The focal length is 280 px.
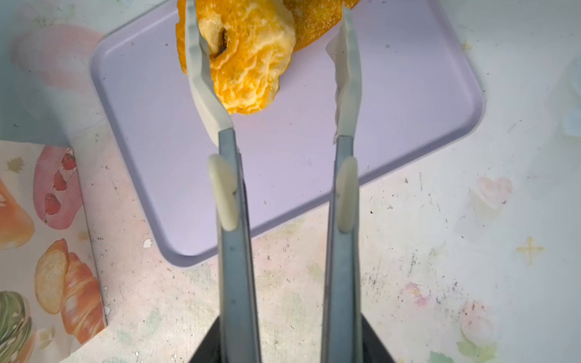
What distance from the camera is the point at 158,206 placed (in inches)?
12.75

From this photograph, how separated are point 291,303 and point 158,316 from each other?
16.0 centimetres

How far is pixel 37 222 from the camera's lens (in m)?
0.26

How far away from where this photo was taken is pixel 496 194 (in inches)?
11.65

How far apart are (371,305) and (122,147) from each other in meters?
0.33

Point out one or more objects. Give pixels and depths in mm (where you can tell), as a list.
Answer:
- purple tray (396, 102): 298 mm
- ring-shaped fake bread (248, 39)

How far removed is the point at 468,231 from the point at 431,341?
11.8 cm

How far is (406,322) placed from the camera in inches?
12.09

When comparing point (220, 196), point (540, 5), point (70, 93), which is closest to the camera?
point (220, 196)

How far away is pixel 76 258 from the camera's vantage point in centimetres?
30.2

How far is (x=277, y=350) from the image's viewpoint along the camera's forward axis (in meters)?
0.32

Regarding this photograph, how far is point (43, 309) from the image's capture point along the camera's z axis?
255 millimetres

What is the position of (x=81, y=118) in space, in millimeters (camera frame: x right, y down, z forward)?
(-258, -73, 334)

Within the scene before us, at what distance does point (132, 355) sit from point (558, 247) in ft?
1.59

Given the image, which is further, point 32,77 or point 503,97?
point 32,77

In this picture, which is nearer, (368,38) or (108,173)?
(368,38)

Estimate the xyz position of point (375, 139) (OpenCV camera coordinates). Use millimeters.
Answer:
(92, -43, 301)

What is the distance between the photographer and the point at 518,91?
29.1 centimetres
